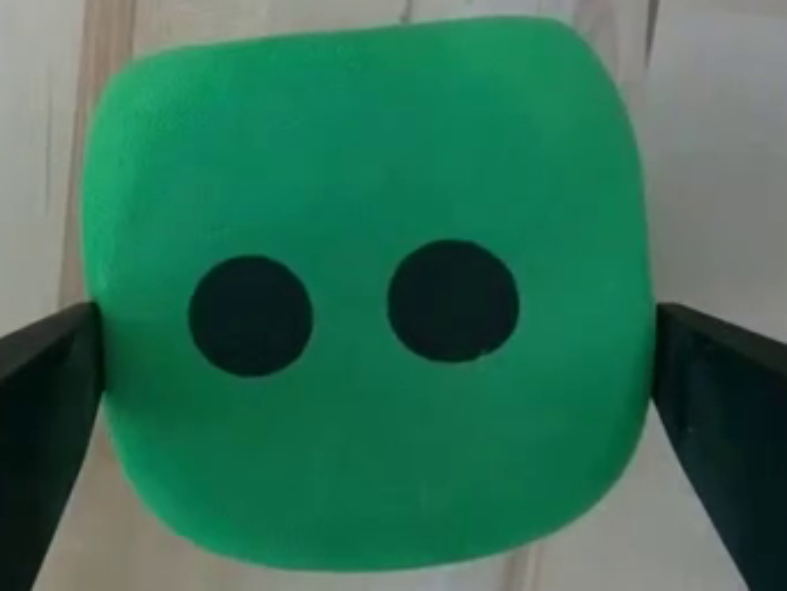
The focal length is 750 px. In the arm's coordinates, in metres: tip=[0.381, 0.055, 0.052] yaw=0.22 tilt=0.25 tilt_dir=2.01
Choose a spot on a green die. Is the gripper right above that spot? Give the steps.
Green die: at (368, 236)
Going straight down, the gripper lands at: (380, 330)
Offset right in the picture ≈ -0.002 m
Offset up in the picture ≈ 0.016 m
Picture right, in the arm's axes = (cos(yaw), sin(yaw)) = (cos(0.22), sin(0.22)) = (0.976, 0.218)
Picture up, in the arm's axes = (-sin(yaw), cos(yaw)) = (-0.218, 0.976)
Move = offset right × picture right + offset up × picture up = -0.002 × (0.976, 0.218) + 0.016 × (-0.218, 0.976) = (-0.005, 0.015) m
New position = tip + move = (0.381, 0.055) + (-0.005, 0.015) = (0.376, 0.070) m
Length of the move = √((-0.005)² + 0.015²) = 0.016 m
Lined up (within 0.02 m)? 0.016 < 0.02, so yes
